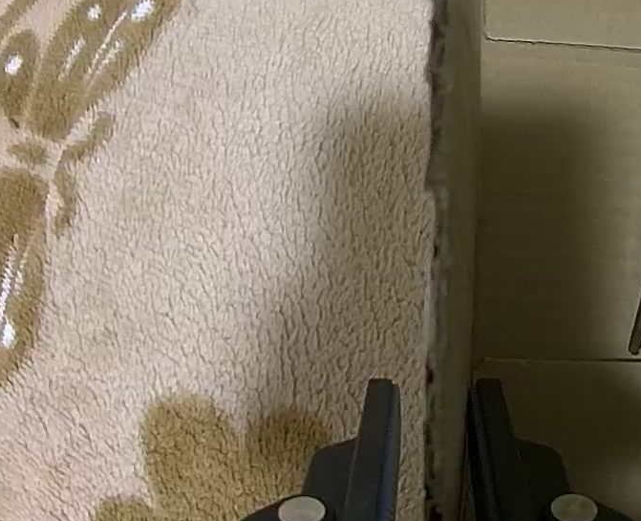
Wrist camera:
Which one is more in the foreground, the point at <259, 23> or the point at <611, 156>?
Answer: the point at <611, 156>
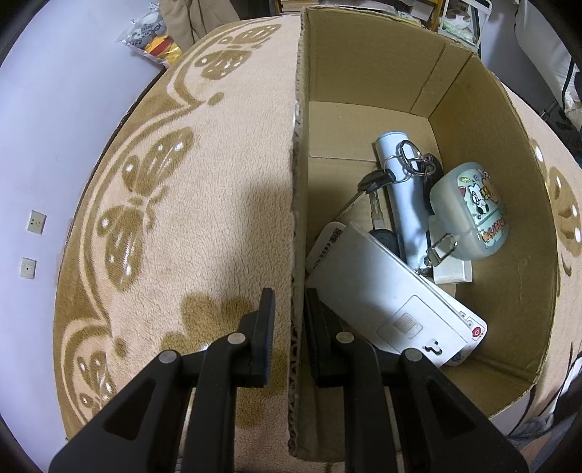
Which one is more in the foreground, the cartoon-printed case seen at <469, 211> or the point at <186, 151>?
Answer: the cartoon-printed case seen at <469, 211>
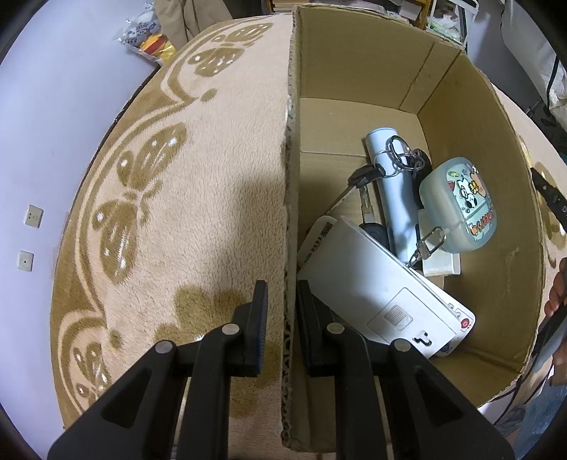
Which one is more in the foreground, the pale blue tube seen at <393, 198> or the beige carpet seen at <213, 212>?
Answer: the pale blue tube
